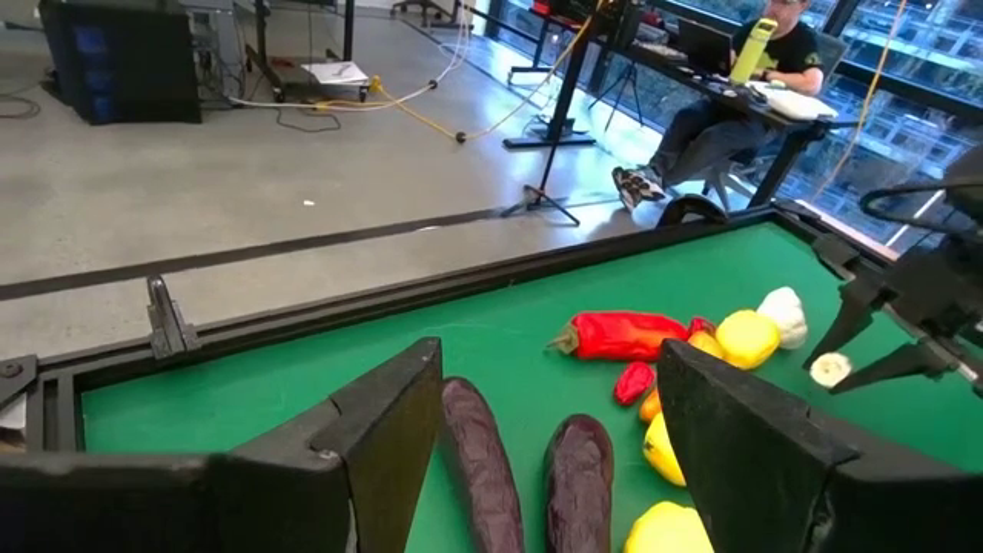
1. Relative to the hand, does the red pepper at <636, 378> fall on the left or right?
right
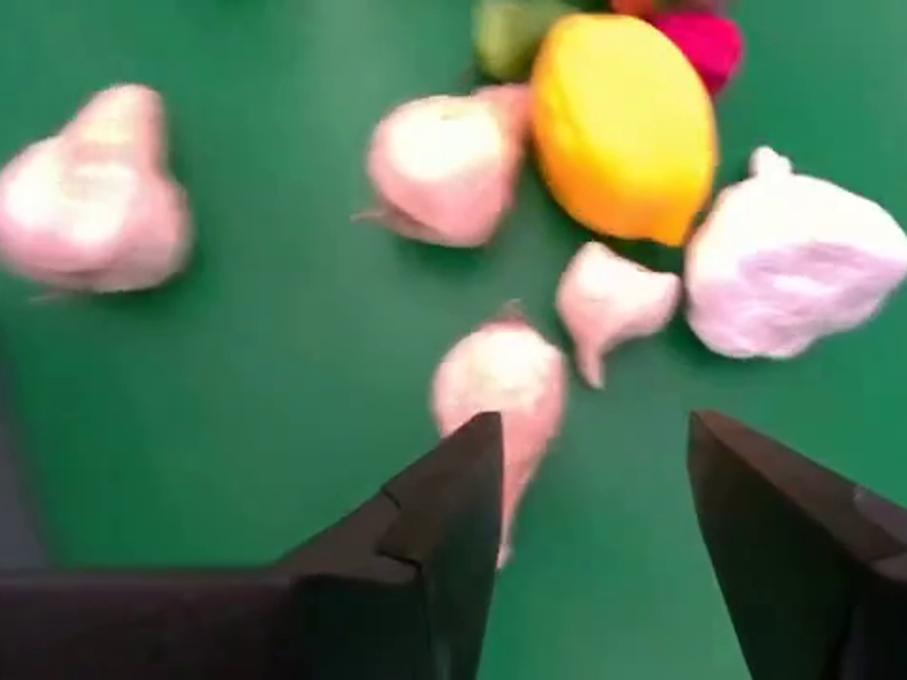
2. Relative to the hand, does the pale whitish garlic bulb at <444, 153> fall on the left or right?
left
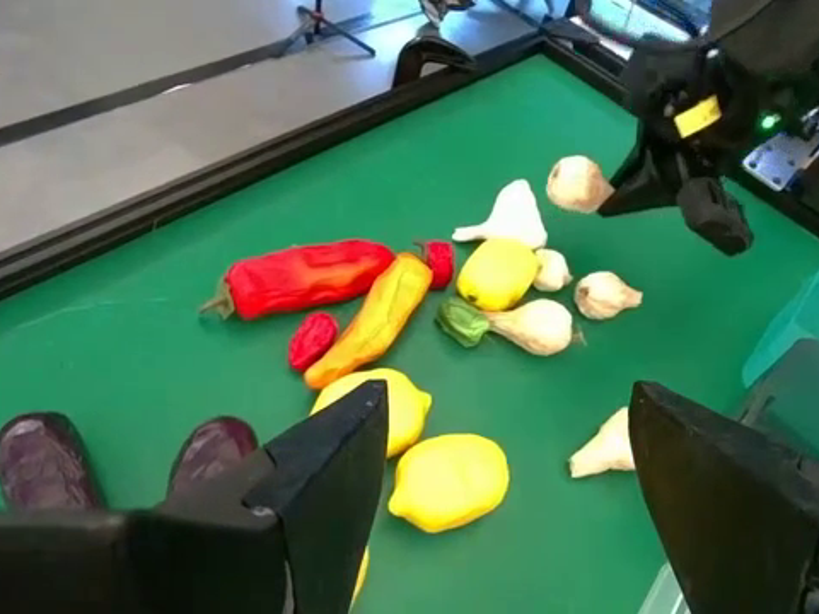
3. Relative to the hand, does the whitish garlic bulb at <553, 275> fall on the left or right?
right
